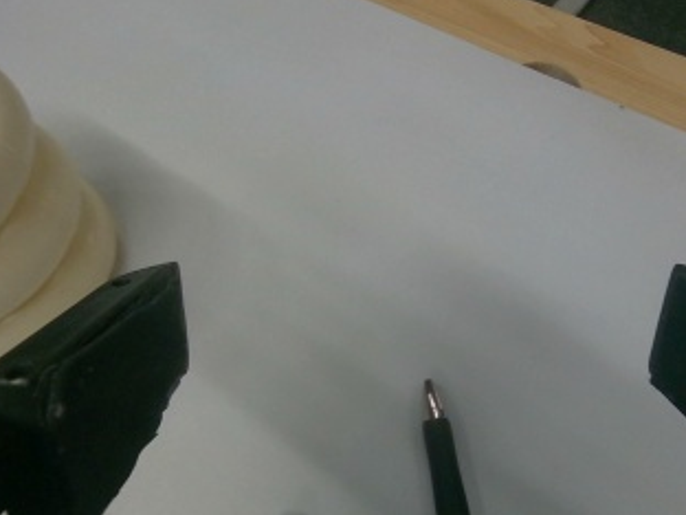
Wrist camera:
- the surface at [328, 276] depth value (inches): 8.8
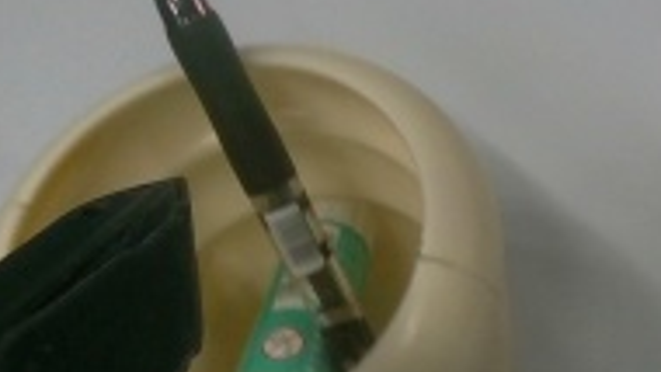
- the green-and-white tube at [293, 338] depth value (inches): 7.3
